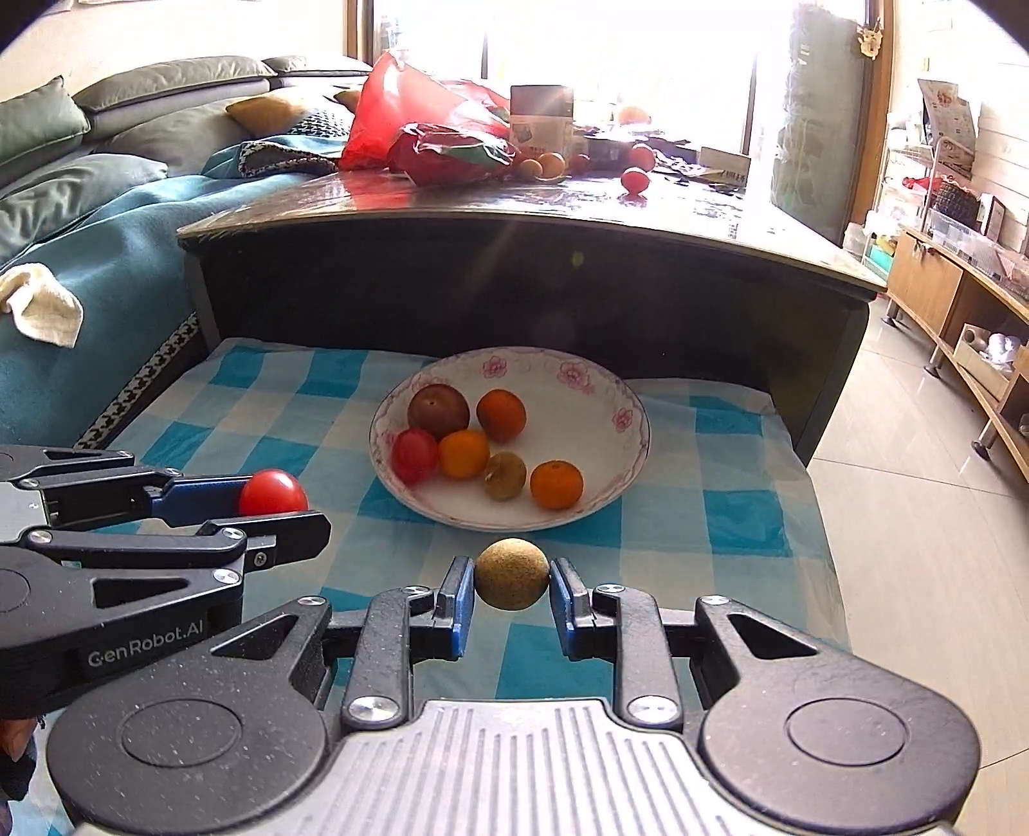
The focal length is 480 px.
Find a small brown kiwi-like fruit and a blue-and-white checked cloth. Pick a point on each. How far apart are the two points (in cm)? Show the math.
Small brown kiwi-like fruit: at (513, 574), depth ~ 13.5 cm
Blue-and-white checked cloth: at (271, 399), depth ~ 38.1 cm
Gap in the image plane ~ 23.1 cm
Depth gap = 38.1 - 13.5 = 24.6 cm
Distance = sqrt(gap in the image plane**2 + depth gap**2) = sqrt(23.1**2 + 24.6**2) = 33.7 cm
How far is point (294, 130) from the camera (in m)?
0.968
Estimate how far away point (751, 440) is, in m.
0.325
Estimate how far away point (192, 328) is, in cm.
42.2
